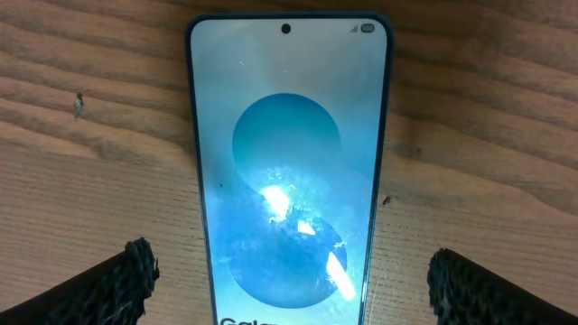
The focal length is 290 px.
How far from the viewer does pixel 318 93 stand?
10.8cm

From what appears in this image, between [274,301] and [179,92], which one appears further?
[274,301]

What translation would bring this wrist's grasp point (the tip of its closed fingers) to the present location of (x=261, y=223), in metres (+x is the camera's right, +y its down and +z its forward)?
(-0.012, -0.007, 0.032)

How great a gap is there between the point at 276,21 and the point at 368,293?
131mm

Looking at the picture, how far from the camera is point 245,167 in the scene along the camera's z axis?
120mm

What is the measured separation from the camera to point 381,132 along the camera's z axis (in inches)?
4.39

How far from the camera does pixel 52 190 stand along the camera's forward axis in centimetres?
13.9

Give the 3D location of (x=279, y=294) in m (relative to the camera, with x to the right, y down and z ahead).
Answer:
(-0.006, 0.063, 0.139)

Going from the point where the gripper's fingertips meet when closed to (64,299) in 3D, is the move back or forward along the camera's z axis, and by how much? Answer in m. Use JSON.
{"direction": "back", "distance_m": 0.033}

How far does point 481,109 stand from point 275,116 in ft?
0.27

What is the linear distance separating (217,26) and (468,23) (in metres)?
0.09

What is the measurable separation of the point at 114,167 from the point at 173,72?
0.05 m

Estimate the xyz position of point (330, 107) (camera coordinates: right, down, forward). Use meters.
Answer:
(0.015, -0.021, 0.110)

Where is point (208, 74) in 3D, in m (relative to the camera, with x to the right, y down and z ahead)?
(-0.031, -0.033, 0.109)

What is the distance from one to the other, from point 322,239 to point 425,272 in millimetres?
56

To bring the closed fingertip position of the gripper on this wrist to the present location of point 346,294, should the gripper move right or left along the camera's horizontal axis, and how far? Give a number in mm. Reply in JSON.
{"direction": "right", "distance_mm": 27}

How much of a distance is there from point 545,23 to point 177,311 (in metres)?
0.21

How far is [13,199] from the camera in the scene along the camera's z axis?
141 millimetres

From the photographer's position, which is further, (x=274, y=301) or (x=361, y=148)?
(x=274, y=301)

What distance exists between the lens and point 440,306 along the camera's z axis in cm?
9.1

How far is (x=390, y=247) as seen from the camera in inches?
5.41

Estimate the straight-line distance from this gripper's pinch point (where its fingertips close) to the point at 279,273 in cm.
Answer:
4.4

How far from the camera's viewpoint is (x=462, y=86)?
0.11 m

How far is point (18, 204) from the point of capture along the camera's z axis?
0.14 meters
